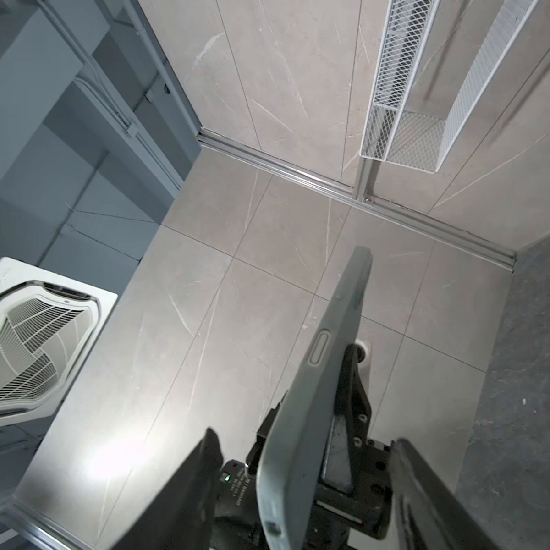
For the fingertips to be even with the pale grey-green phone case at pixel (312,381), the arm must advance 3 cm.
